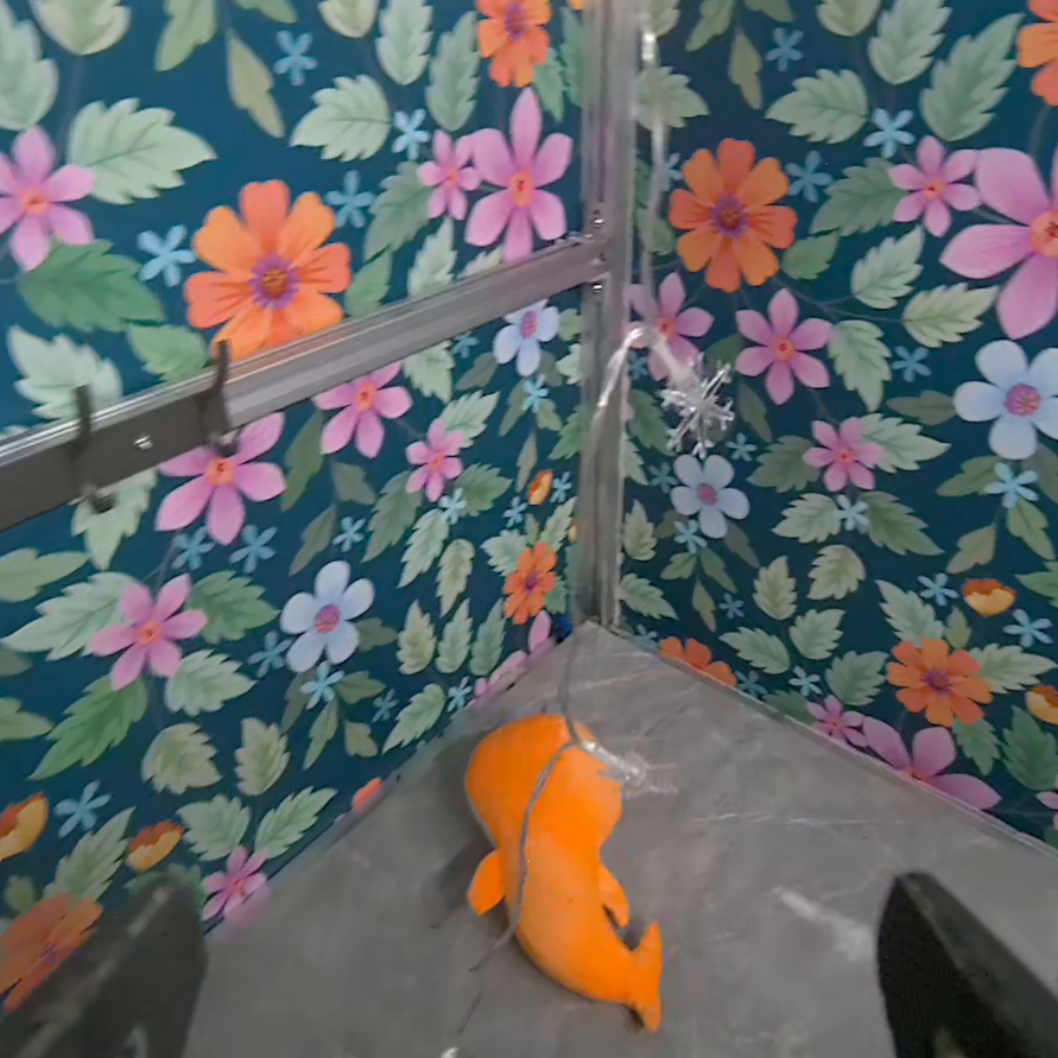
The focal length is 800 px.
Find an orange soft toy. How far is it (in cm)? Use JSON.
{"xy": [572, 910], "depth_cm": 57.3}
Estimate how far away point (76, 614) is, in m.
0.49
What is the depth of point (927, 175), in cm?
57.8
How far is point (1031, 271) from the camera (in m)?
0.56
